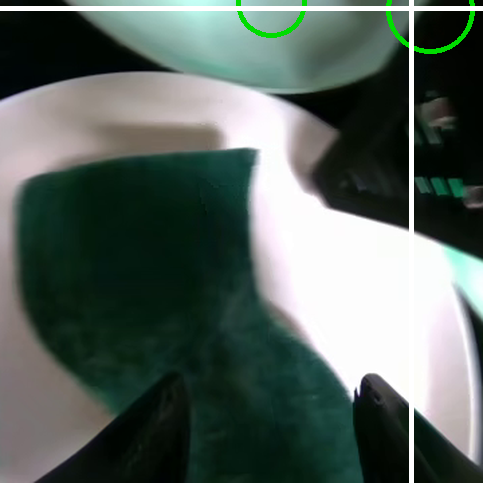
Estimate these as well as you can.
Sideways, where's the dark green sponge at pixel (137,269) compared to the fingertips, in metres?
0.038 left
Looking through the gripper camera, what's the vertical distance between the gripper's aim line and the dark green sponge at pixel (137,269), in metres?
0.011 up
